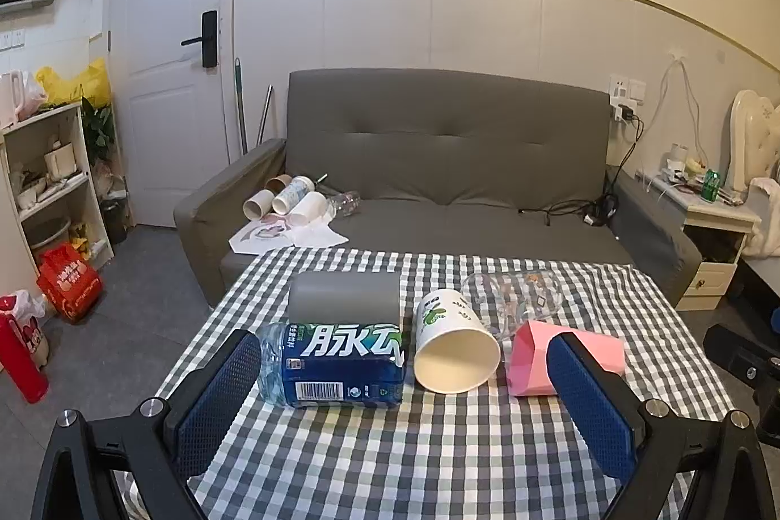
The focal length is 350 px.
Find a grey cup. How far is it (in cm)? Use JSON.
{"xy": [343, 296], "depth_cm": 29.8}
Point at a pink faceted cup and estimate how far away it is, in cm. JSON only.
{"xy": [529, 366], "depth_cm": 24.9}
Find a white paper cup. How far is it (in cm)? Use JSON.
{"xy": [455, 347], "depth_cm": 27.3}
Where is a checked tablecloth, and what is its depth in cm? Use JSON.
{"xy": [416, 481], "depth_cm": 20.3}
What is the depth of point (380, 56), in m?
1.129
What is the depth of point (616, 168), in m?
1.093
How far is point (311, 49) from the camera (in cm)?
113.8
